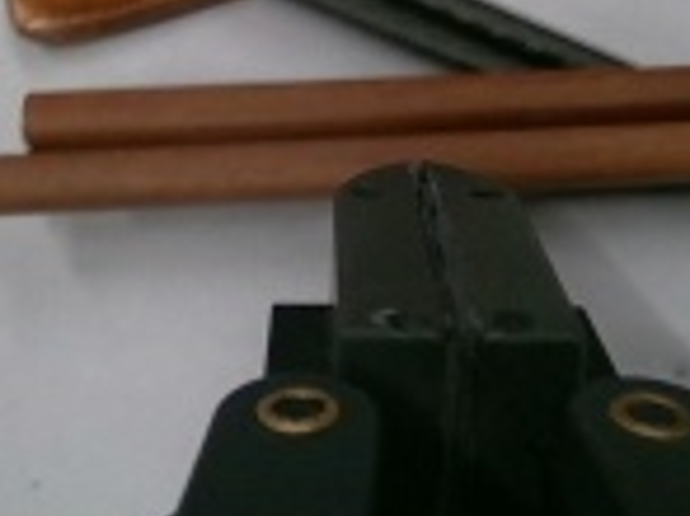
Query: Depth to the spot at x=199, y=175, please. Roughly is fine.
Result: 11 cm
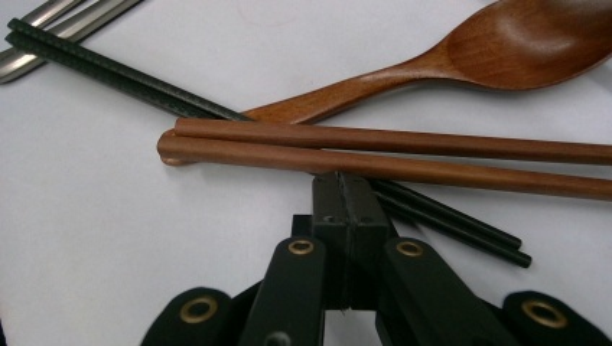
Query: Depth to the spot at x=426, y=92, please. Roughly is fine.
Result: 13 cm
